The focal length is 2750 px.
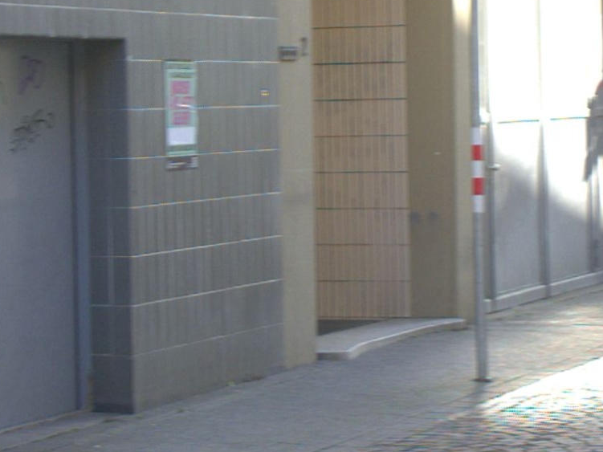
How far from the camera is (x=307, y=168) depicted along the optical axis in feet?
53.1

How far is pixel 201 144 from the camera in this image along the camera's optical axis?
1468 cm

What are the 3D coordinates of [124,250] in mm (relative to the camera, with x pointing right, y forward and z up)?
(-910, 14101, -128)

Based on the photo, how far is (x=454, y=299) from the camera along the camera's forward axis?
761 inches

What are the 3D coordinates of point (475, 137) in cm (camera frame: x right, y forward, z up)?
(121, 1926, 61)

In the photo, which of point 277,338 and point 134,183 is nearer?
point 134,183

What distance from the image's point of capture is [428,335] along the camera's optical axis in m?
18.1

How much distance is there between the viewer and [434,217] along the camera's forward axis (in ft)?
63.5

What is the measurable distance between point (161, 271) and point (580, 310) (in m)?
7.35

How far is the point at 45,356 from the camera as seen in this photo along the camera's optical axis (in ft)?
44.9

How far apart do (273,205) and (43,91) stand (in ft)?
7.57

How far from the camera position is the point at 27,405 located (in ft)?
44.4

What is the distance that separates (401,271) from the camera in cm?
1941

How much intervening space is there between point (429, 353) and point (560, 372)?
113 cm

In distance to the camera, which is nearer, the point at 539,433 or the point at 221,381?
the point at 539,433

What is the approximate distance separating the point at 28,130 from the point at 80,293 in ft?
3.31

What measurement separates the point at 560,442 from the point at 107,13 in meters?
3.03

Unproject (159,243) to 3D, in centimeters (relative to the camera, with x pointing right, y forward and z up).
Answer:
(-73, 1420, -9)

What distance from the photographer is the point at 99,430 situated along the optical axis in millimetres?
13530

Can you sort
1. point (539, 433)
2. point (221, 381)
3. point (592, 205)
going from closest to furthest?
point (539, 433), point (221, 381), point (592, 205)

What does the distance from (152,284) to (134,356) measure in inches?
15.0

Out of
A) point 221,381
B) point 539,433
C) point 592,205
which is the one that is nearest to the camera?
point 539,433

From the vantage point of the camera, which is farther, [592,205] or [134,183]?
[592,205]
